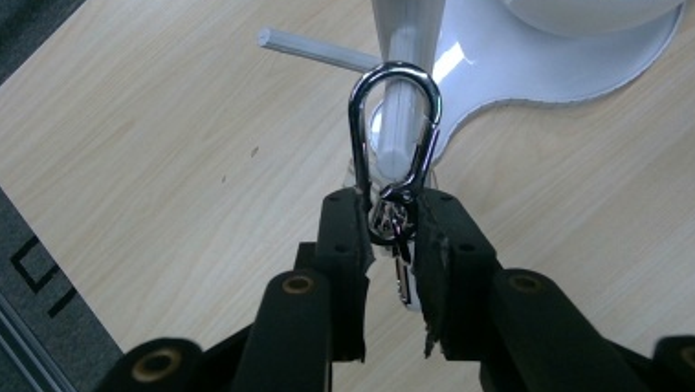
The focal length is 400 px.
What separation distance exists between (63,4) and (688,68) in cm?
151.5

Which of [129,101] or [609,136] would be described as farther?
[129,101]

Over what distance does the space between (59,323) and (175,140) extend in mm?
1111

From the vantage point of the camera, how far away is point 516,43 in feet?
0.921

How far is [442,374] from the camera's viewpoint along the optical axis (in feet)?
0.940

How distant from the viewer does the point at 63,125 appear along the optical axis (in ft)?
1.129

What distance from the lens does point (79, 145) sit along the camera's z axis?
34.1 centimetres

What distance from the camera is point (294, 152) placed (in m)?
0.313

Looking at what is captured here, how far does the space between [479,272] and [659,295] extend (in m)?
0.276

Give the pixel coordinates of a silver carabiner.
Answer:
(395, 125)

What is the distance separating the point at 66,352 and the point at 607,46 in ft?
4.558

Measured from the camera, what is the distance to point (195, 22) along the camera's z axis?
33.1 cm

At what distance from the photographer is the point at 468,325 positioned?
78 millimetres

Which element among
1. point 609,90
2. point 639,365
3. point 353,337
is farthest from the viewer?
point 609,90

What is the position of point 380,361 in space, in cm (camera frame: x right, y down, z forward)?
(2.4, 12.2, 29.4)

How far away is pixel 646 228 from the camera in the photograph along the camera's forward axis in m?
0.271

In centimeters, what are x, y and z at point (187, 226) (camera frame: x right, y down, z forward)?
(-12.8, 2.4, 32.2)

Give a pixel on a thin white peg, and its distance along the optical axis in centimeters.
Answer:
(321, 50), 14.8 centimeters

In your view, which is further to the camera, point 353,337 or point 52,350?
point 52,350
